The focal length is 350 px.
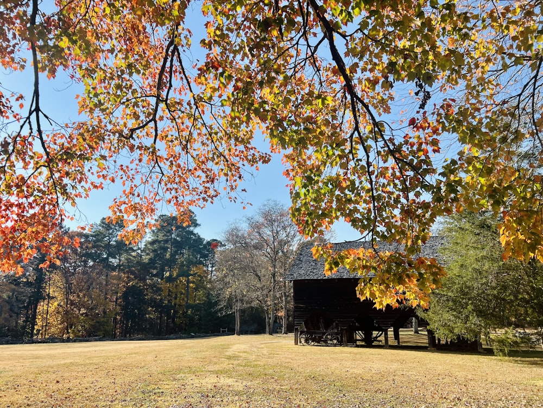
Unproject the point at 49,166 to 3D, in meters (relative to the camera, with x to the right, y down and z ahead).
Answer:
(-4.10, -0.70, 6.48)

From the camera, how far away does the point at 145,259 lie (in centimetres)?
4538

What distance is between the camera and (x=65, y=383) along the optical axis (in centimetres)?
866

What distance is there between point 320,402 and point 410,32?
6749mm

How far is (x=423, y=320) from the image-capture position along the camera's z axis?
65.5 feet

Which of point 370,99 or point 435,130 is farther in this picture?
point 370,99

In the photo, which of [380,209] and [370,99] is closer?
[380,209]

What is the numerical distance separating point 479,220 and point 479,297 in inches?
113

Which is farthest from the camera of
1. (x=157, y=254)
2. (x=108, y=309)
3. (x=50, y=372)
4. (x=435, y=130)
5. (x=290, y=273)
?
(x=157, y=254)

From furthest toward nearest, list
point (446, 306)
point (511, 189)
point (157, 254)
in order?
point (157, 254) → point (446, 306) → point (511, 189)

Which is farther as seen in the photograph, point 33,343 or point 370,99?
point 33,343

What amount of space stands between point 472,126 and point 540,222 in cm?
155

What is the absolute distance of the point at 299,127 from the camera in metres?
5.09

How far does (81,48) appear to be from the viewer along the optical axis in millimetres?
5457

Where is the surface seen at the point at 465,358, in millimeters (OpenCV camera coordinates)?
(8171, 6480, 14789)

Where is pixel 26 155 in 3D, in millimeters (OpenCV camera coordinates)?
(-4716, -926, 6773)

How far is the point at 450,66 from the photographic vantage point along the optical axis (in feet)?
14.3

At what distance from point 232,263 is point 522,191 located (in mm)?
29413

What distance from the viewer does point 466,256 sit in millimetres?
13711

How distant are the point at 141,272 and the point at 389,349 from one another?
31.2m

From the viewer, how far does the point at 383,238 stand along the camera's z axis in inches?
217

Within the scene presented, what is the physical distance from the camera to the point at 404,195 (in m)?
5.53

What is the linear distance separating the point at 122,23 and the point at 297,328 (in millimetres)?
18860
